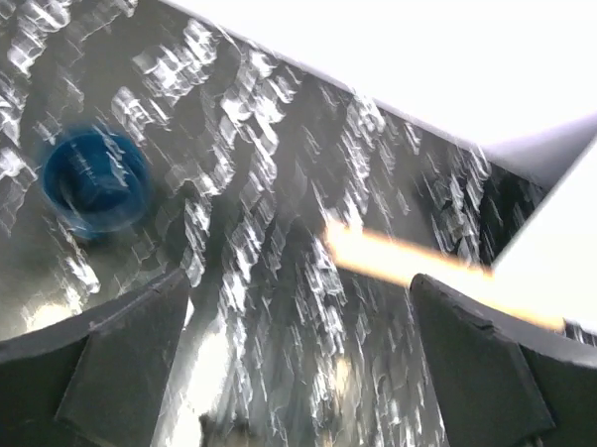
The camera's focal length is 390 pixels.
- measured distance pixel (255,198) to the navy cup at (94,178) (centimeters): 17
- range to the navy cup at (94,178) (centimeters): 39
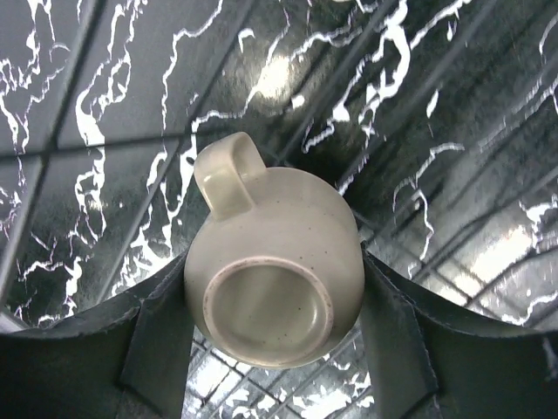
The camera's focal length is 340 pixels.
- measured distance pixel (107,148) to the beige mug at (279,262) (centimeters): 15
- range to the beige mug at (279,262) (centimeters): 10
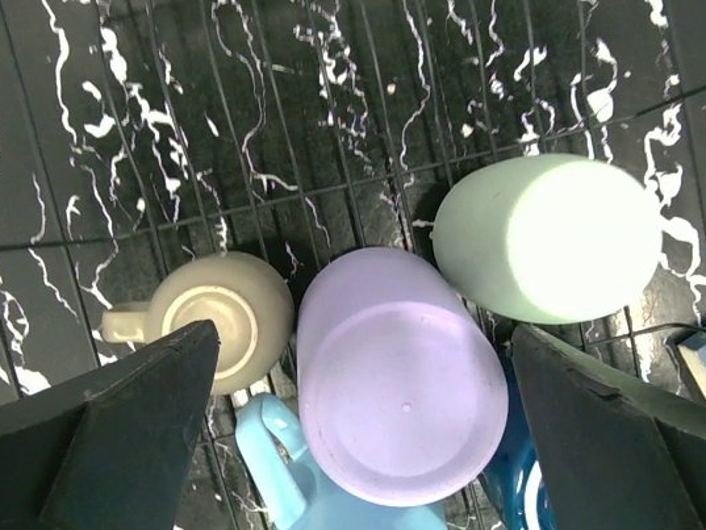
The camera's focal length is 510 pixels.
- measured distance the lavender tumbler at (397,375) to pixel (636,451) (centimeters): 7
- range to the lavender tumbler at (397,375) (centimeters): 15
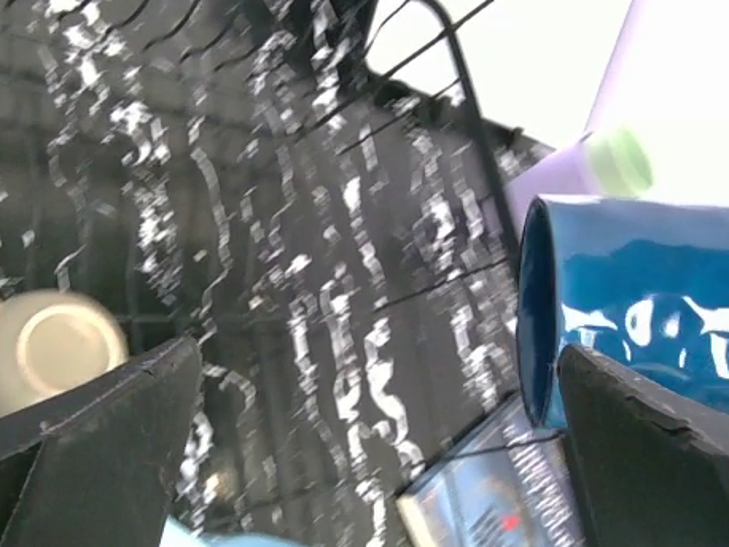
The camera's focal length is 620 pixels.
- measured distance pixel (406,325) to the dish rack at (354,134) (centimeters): 18
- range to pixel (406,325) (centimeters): 53
